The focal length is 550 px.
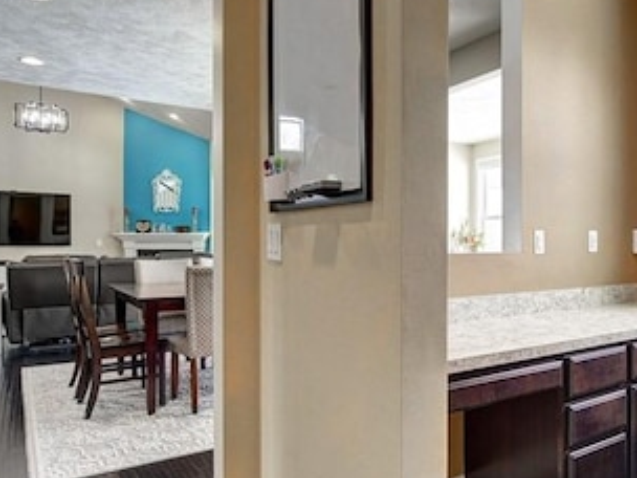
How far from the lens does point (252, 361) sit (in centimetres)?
192

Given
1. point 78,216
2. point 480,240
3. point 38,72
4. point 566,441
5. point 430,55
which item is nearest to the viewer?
point 430,55

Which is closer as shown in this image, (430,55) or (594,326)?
(430,55)

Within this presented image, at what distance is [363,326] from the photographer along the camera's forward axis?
1.29m

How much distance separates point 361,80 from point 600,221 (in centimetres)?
210

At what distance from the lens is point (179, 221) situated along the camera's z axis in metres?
10.8

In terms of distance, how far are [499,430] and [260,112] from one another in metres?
1.51

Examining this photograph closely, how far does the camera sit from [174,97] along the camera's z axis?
279 inches

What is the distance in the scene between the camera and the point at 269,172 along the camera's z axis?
181 cm

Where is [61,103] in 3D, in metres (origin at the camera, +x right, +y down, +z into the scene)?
(-3.91, -2.13, 9.97)

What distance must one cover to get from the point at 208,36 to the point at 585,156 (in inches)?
134

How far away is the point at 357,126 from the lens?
133cm

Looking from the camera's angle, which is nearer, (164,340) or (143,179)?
(164,340)

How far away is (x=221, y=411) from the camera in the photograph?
1.90 m

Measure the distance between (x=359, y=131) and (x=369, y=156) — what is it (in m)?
0.07

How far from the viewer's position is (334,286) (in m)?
1.44

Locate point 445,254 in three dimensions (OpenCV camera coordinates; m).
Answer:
(0.29, 0.04, 1.21)

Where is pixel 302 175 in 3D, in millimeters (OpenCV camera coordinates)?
(-29, -178, 1614)

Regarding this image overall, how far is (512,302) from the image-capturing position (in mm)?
2492

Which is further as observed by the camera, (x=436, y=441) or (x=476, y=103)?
(x=476, y=103)

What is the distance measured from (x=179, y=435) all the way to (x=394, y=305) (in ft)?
8.88

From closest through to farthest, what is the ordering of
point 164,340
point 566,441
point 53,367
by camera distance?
point 566,441 → point 164,340 → point 53,367

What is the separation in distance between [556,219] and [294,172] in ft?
5.25
